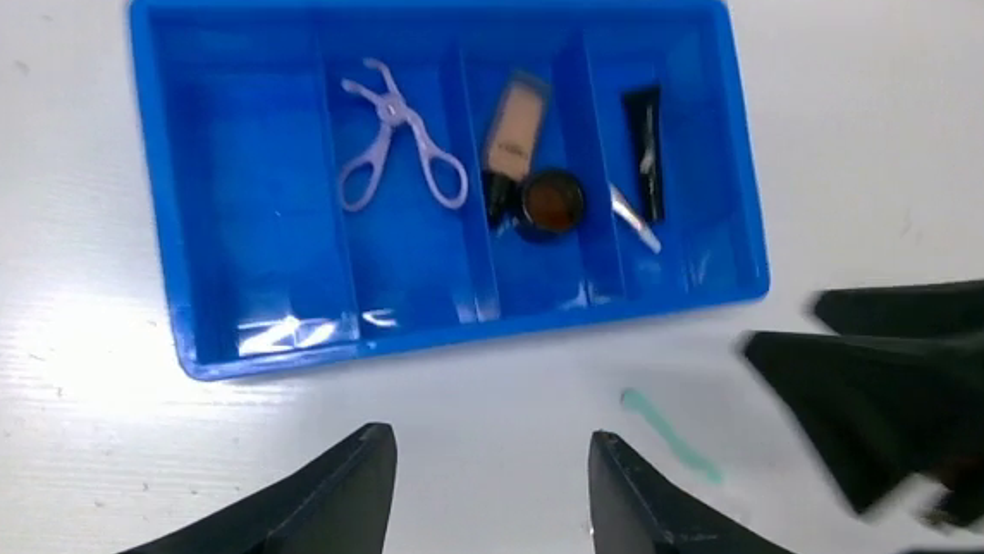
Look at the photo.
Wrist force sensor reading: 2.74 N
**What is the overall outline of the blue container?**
Roughly rectangular

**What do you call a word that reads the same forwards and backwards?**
A palindrome

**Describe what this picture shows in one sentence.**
A divided blue tray holding a purple scissor-like tool and some cosmetic-looking containers sits on a pale surface, with dark gripper parts in the foreground.

**Left or right: which way must the jaws travel to line up with the point at pixel (635, 215)?**
That's right.

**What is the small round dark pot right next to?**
It is next to the beige bottle with a black cap.

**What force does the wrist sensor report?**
The wrist sensor reports a force of 2.74 N.

